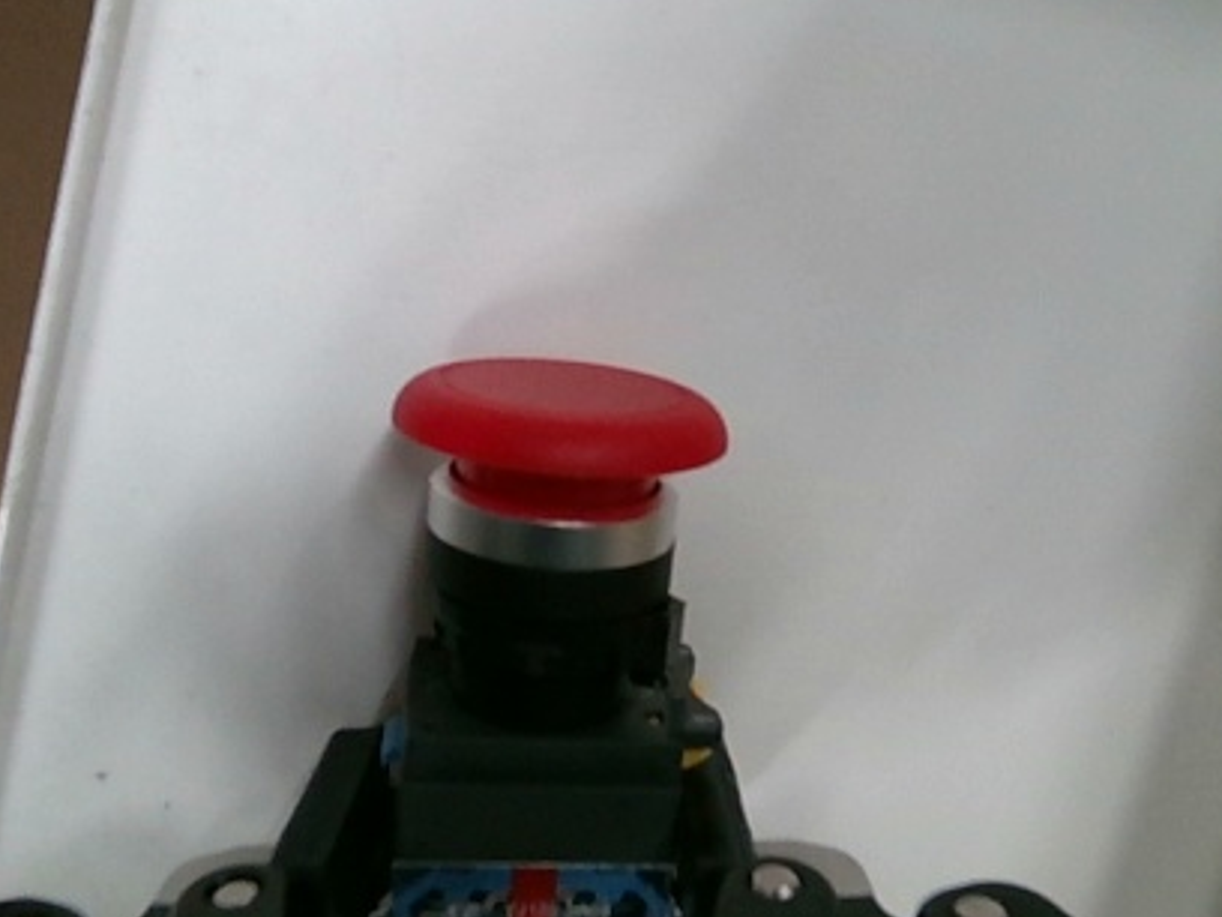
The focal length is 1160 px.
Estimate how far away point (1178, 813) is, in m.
0.186
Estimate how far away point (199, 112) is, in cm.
14.0
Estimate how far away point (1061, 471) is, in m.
0.171
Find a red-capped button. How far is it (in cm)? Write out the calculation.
Pixel: (546, 436)
Opposite edges: (395, 424), (724, 452)
Apparent size = √((724 - 395)² + (452 - 424)²) = 330 px
True size ≈ 3.7 cm
Depth = focal length × true size / apparent size = 1160 × 3.7 / 330 = 13.0 cm
